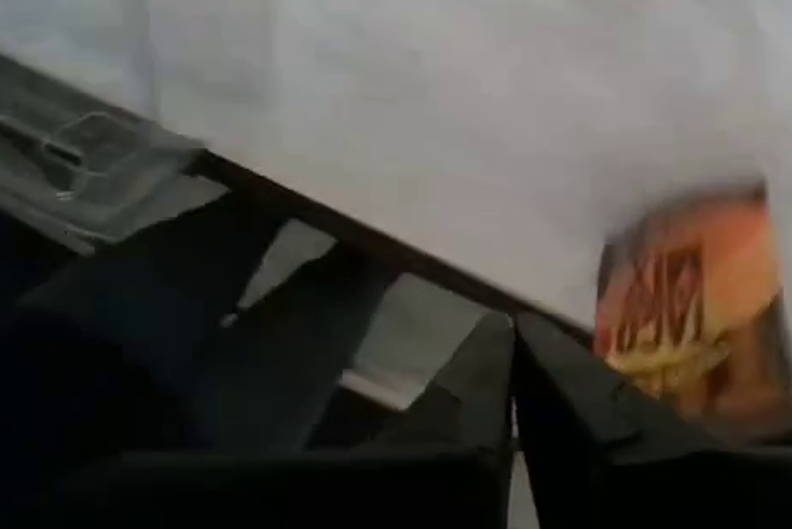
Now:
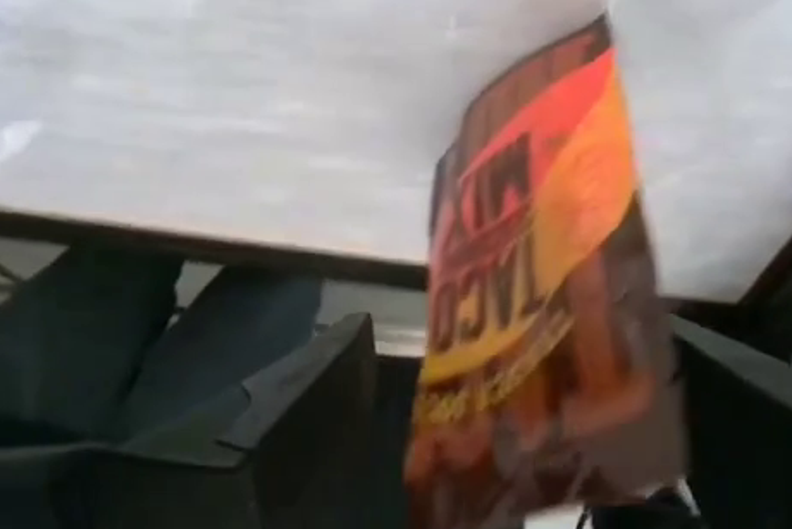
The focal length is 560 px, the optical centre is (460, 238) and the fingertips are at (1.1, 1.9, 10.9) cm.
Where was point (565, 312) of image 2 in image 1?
[725, 349]
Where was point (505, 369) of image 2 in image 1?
[674, 372]
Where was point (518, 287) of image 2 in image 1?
[689, 328]
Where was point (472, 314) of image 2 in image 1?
[650, 337]
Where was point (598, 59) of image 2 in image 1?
[756, 209]
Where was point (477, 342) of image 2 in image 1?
[654, 353]
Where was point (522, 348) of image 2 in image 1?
[690, 363]
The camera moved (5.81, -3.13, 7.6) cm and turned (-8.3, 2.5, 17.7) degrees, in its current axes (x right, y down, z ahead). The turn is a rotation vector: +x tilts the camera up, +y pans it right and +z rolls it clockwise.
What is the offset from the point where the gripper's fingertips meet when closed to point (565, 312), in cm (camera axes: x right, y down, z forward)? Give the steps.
In image 1: (725, 349)
Lens distortion: small
Without the rotation = (725, 349) rotated by (8.3, -2.5, -17.7) degrees = (702, 187)
Shift in x = 702 - 565 = 137 px
Pixels from centre = 702 - 460 = 242 px
Depth = (focal length × move right - pixels from centre × move ahead) / shift = (560 × 5.81 - 242 × 7.6) / 137 = (3253.6 - 1839.2) / 137 = 1414.4 / 137 = 10.3 cm
Right of the camera = (x - centre x) × depth / focal length = (565 - 460) × 10.3 / 560 = 1.9 cm
Down from the camera = (y - centre y) × depth / focal length = (312 - 238) × 10.3 / 560 = 1.4 cm
From the fingertips = (right, down, depth) - fingertips = (1.9, 1.4, 10.3) - (1.1, 1.9, 10.9) = (0.8, -0.5, -0.6) cm
Between the fingers? yes
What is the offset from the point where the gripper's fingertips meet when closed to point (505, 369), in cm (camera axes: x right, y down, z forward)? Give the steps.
In image 1: (674, 372)
Lens distortion: small
Without the rotation = (674, 372) rotated by (8.3, -2.5, -17.7) degrees = (661, 223)
Shift in x = 661 - 505 = 156 px
Pixels from centre = 661 - 460 = 201 px
Depth = (focal length × move right - pixels from centre × move ahead) / shift = (560 × 5.81 - 201 × 7.6) / 156 = (3253.6 - 1527.6) / 156 = 1726 / 156 = 11.1 cm
Right of the camera = (x - centre x) × depth / focal length = (505 - 460) × 11.1 / 560 = 0.9 cm
Down from the camera = (y - centre y) × depth / focal length = (369 - 238) × 11.1 / 560 = 2.6 cm
From the fingertips = (right, down, depth) - fingertips = (0.9, 2.6, 11.1) - (1.1, 1.9, 10.9) = (-0.2, 0.7, 0.2) cm
Between the fingers? yes
